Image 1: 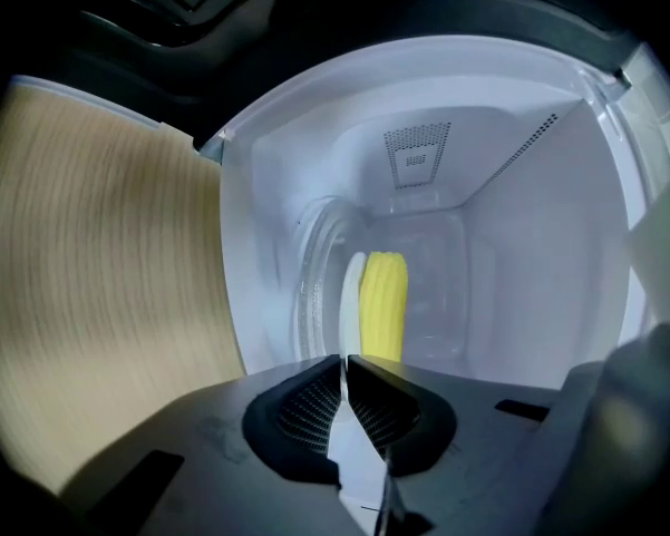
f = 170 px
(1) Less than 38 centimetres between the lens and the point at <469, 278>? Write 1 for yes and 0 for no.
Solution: 1
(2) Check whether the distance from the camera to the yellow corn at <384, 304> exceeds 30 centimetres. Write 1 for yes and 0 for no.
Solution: 0
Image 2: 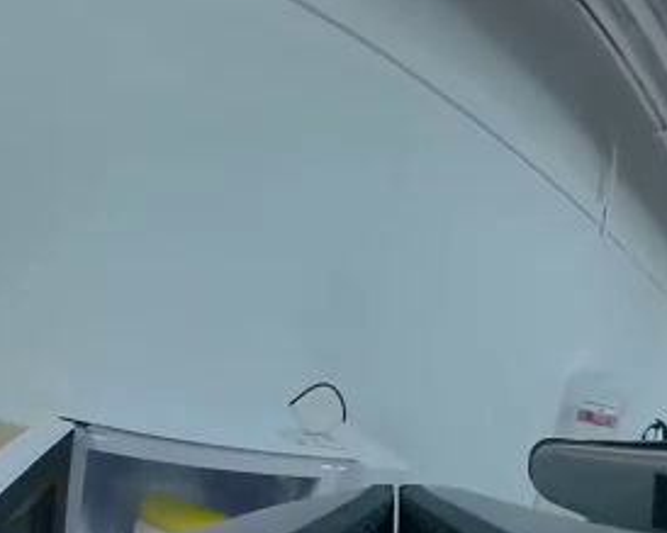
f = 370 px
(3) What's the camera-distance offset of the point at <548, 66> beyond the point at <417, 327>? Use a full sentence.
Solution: The front-to-back separation from the point at <417, 327> back to the point at <548, 66> is 44.0 centimetres.
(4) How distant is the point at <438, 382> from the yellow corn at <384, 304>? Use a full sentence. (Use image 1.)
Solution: The Euclidean distance from the yellow corn at <384, 304> to the point at <438, 382> measures 7.9 centimetres.
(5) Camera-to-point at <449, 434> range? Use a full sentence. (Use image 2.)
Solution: The estimated depth of the point at <449, 434> from the camera is 113.6 centimetres.
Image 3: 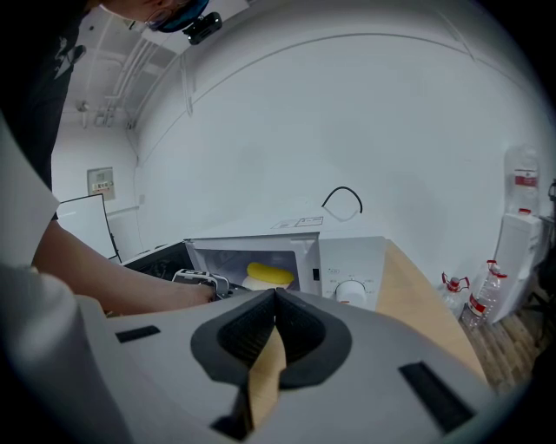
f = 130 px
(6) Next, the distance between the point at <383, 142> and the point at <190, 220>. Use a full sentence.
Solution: The point at <190, 220> lies at a distance from the point at <383, 142> of about 152.8 centimetres.
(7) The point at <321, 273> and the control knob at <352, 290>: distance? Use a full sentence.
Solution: A string stretched from the point at <321, 273> to the control knob at <352, 290> would measure 4.4 centimetres.
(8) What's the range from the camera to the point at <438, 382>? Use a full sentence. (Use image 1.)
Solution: The point at <438, 382> has a depth from the camera of 5.9 centimetres.
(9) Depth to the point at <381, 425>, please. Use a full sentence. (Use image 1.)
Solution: The range from the camera to the point at <381, 425> is 6.7 centimetres.
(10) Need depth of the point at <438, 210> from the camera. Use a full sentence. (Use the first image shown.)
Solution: In camera coordinates, the point at <438, 210> has a depth of 23.5 centimetres.
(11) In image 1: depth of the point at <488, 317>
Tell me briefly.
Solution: The camera depth at the point at <488, 317> is 17.4 centimetres.
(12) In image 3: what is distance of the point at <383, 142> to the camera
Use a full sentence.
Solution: Measured from the camera, the point at <383, 142> is 47.7 centimetres away.
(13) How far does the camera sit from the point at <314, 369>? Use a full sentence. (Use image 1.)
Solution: The z-distance from the camera to the point at <314, 369> is 8.2 centimetres.
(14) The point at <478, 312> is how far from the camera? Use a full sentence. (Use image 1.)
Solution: The z-distance from the camera to the point at <478, 312> is 19.8 centimetres.
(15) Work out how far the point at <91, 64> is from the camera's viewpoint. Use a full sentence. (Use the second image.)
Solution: The camera is separated from the point at <91, 64> by 78.7 centimetres.
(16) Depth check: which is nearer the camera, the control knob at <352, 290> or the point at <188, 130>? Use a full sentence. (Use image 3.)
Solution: Of the two, the control knob at <352, 290> and the point at <188, 130>, the one nearest the camera is the control knob at <352, 290>.
